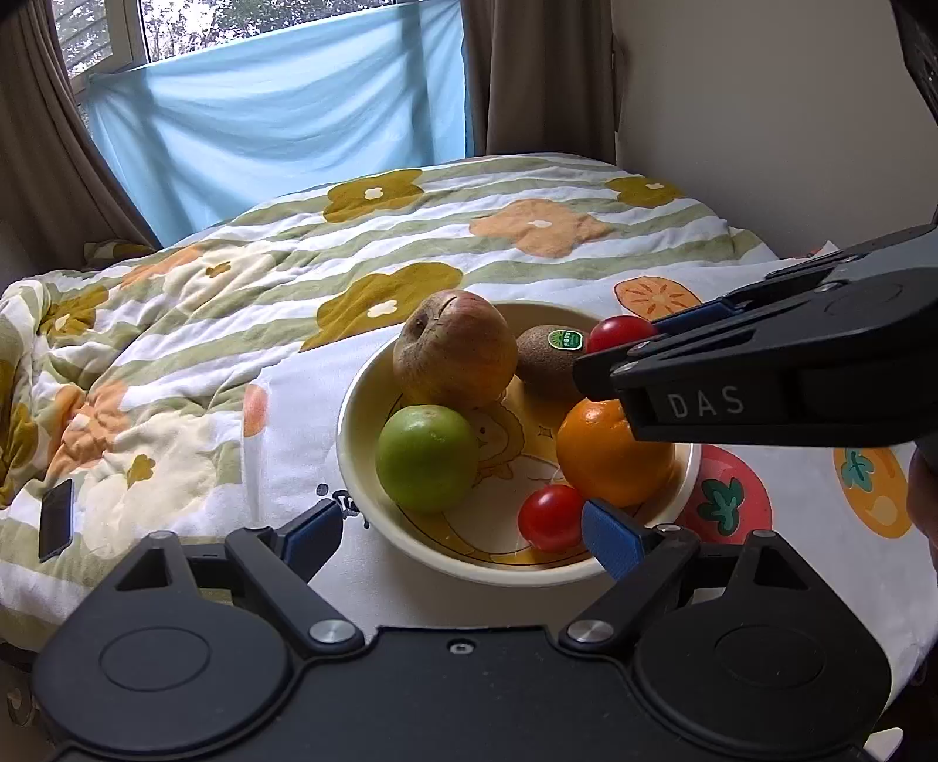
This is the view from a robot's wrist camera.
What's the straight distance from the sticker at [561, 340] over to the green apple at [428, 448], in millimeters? 108 millimeters
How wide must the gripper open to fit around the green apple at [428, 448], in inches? 1.9 inches
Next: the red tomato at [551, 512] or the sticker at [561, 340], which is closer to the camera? The red tomato
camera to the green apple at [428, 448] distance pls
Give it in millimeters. 196 millimeters
